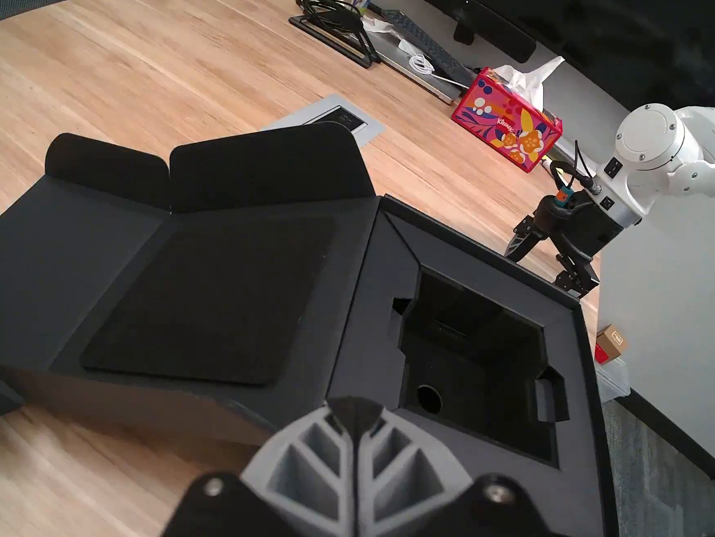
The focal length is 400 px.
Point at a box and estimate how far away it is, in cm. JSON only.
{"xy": [521, 132], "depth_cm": 85.5}
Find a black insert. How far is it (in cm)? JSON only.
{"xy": [477, 375], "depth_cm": 37.0}
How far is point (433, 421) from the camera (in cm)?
22.5
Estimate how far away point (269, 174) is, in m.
0.320
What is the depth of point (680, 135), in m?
0.364
